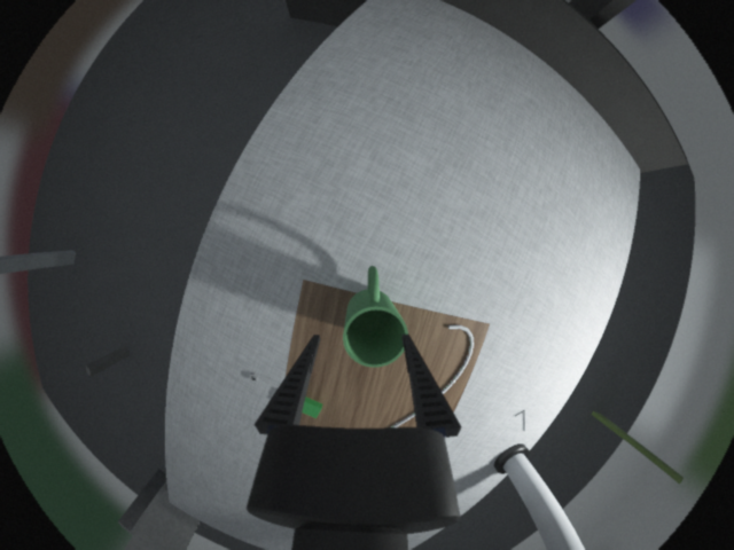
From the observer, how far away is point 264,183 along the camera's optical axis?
0.325 metres

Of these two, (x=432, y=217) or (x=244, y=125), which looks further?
(x=244, y=125)

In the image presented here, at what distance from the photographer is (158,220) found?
3.782ft

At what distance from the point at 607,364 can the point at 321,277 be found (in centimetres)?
265.2

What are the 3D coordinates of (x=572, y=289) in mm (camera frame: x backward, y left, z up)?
(-364, -396, -28)

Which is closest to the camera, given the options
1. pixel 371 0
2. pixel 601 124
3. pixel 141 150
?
pixel 371 0

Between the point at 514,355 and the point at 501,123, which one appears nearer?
the point at 501,123

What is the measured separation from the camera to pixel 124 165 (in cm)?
108.2

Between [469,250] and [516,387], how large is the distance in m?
0.285

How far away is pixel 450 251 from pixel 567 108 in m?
0.447

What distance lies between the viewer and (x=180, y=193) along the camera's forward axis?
114.4cm

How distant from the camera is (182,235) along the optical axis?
3.850ft

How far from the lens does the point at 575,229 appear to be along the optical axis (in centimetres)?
35.1

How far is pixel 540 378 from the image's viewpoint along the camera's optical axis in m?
0.382

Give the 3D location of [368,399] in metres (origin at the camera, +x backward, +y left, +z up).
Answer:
(-0.367, -0.003, -0.200)

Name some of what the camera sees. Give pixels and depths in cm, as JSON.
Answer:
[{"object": "block", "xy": [312, 407], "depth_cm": 35.1}, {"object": "mug", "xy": [373, 325], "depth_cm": 34.9}]

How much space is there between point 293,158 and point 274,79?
4.382 feet

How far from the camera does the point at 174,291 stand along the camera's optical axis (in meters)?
1.207
